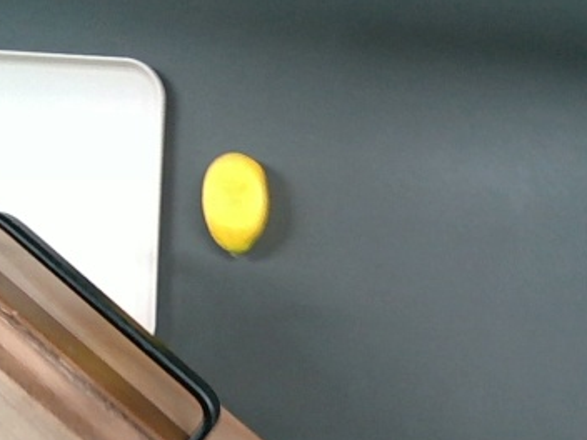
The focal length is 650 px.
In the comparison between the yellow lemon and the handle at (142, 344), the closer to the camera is the handle.
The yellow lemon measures 5.4 cm across.
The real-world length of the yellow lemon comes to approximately 8.5 cm.
